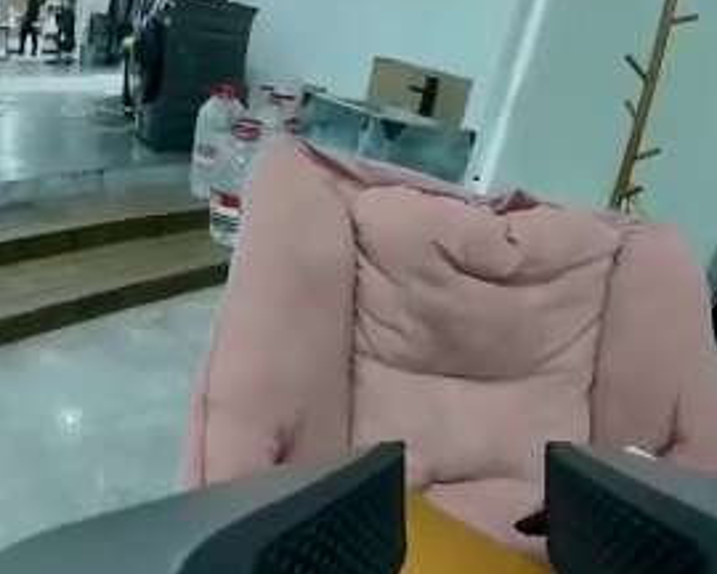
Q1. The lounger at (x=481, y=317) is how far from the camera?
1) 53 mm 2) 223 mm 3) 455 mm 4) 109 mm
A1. 3) 455 mm

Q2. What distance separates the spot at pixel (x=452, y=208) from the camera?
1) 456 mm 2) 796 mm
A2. 1) 456 mm

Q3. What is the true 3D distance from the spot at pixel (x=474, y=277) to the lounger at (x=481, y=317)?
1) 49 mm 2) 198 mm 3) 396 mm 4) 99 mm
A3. 1) 49 mm

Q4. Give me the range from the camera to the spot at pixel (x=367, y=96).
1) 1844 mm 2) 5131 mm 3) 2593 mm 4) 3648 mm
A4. 1) 1844 mm

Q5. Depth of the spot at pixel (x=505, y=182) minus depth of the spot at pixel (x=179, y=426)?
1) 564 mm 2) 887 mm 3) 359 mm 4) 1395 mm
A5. 1) 564 mm

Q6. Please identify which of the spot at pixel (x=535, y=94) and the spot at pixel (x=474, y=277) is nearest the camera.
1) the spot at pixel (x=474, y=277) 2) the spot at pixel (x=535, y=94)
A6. 1) the spot at pixel (x=474, y=277)

